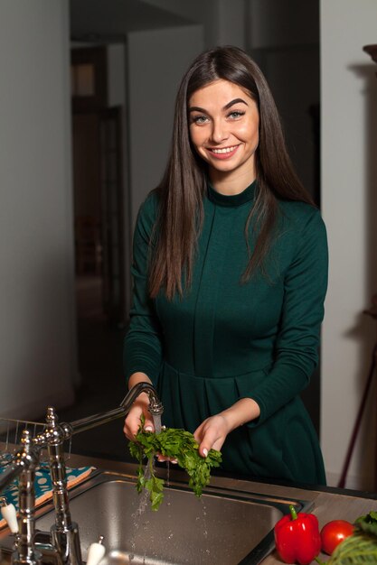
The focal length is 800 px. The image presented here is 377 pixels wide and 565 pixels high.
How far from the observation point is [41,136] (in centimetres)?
531

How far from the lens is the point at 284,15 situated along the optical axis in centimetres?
735

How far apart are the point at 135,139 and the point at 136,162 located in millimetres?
226

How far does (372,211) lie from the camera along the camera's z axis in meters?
3.77

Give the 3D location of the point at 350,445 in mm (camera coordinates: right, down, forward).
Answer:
(781, 787, 3846)

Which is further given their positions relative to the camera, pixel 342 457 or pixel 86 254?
pixel 86 254

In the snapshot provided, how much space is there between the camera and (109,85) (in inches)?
354

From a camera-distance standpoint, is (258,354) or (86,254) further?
(86,254)

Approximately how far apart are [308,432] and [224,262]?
494mm

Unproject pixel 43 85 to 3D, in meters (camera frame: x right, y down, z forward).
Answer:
(-0.97, -1.32, 5.34)

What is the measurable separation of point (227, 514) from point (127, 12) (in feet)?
19.4

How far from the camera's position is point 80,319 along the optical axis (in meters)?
9.34

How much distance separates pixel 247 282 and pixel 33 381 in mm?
3685

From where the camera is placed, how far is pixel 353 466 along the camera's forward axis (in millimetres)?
3895

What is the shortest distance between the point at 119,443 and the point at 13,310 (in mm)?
1098

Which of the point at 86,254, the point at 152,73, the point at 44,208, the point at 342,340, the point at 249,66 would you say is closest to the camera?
the point at 249,66

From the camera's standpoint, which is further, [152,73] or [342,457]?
[152,73]

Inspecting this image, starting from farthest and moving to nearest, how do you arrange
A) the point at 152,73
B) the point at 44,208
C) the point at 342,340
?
the point at 152,73 → the point at 44,208 → the point at 342,340

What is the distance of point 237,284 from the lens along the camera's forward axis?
1908mm

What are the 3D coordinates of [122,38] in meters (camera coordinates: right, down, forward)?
(-0.67, -2.48, 8.09)

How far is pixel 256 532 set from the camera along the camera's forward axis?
158 cm

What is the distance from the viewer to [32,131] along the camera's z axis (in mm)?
5230

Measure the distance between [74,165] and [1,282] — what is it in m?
9.38
